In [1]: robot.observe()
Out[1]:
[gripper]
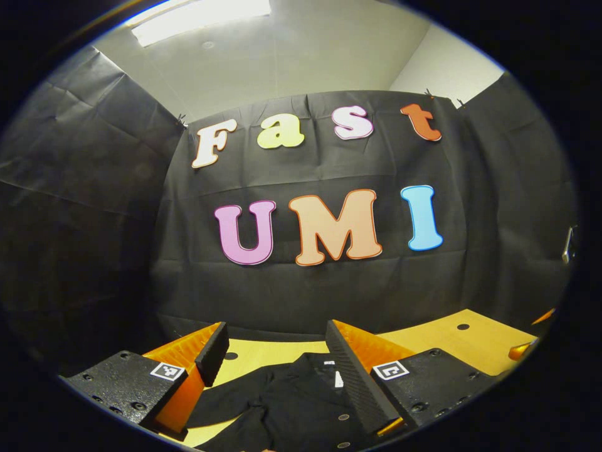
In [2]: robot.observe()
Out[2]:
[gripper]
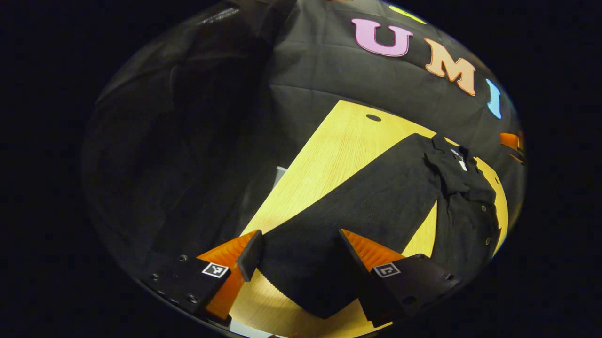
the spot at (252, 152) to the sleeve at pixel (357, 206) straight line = 65.5 centimeters.
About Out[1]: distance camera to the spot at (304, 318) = 70.3 centimeters.
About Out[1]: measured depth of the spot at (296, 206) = 76.0 centimeters.
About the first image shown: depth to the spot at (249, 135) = 88.8 centimeters.
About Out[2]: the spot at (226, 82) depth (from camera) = 35.5 centimeters.
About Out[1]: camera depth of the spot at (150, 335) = 64.3 centimeters.
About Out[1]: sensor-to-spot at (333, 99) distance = 82.5 centimeters.
